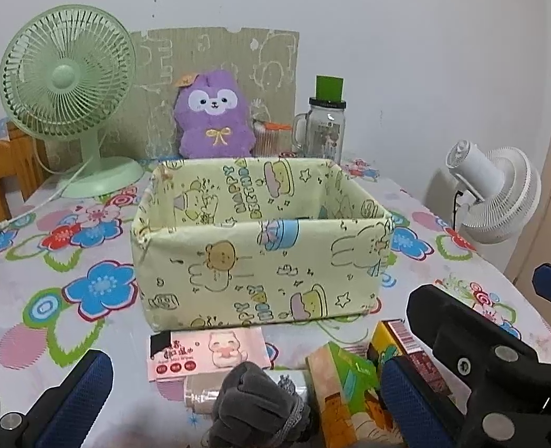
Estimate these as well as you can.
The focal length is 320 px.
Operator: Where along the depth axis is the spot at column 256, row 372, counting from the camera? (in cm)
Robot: 16.4
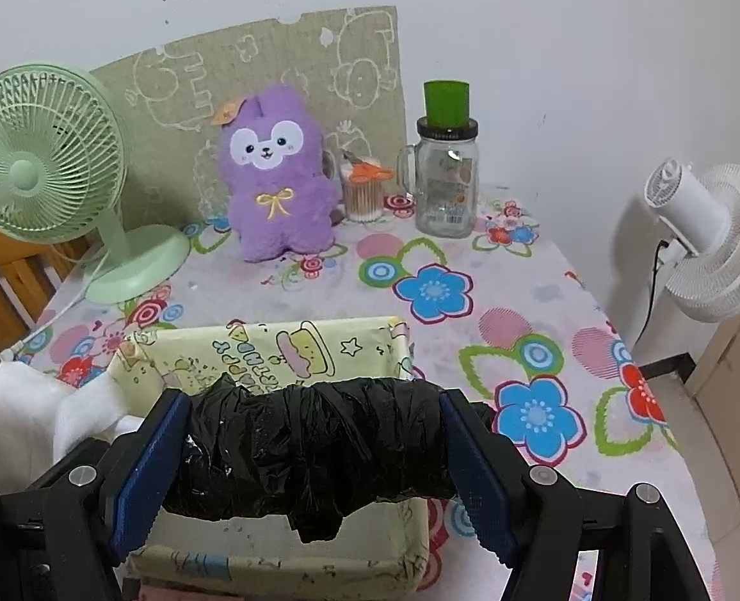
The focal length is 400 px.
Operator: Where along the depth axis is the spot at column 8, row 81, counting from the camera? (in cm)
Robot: 20.9
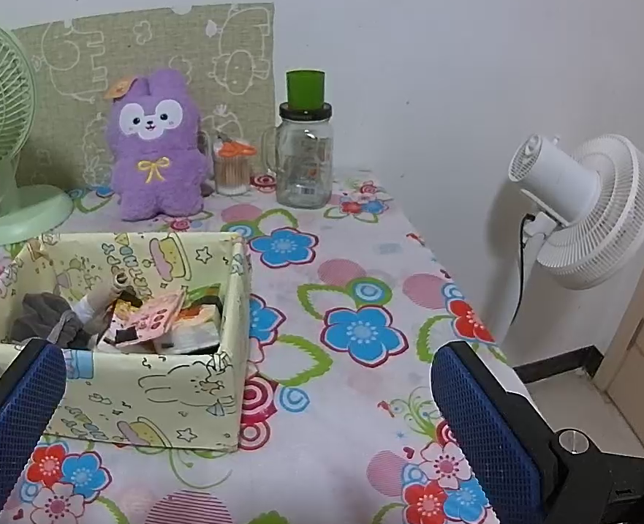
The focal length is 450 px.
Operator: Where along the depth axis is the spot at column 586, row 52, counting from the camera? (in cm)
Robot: 74.2
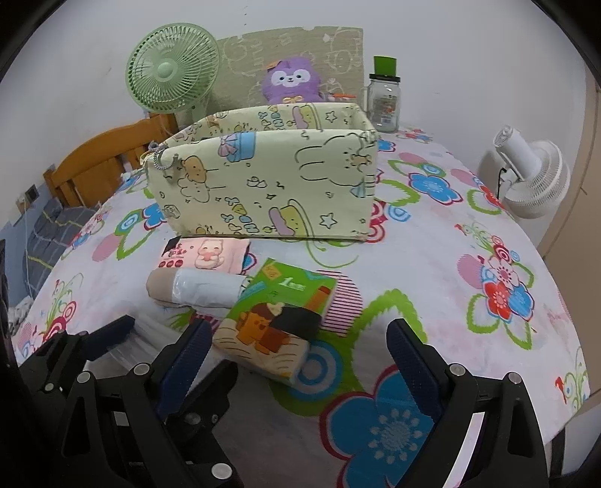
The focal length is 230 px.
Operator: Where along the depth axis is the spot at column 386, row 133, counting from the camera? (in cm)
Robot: 44.3
